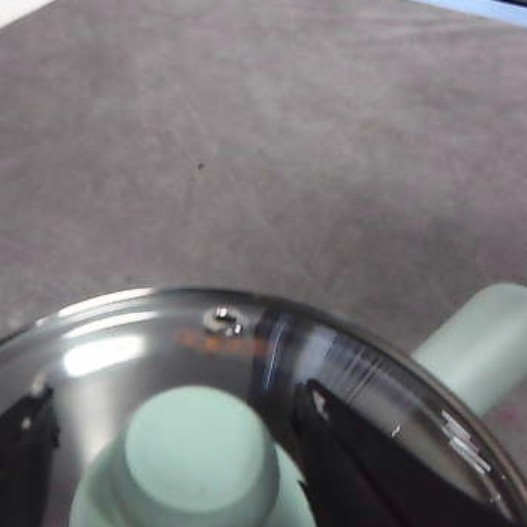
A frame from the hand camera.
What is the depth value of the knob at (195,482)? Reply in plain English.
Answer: The estimated depth of the knob at (195,482) from the camera is 12.0 cm.
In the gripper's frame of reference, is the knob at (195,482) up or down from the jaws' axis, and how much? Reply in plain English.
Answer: From the hand camera's perspective, the knob at (195,482) is offset from the gripper centerline by 1.1 cm down.
